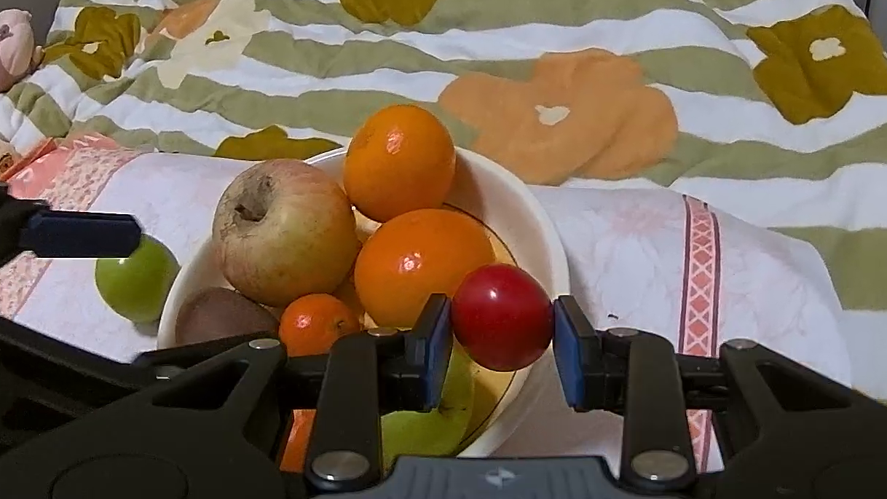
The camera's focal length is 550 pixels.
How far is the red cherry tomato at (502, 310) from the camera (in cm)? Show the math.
Physical size ≈ 2.7 cm
Edge pixels: (502, 264), (502, 371)
Apparent size = 371 - 264 = 107 px
Depth = focal length · physical size / apparent size = 550 · 2.7 / 107 = 13.9 cm
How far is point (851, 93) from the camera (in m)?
0.51
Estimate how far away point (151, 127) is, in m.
0.79
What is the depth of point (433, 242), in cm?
21.4
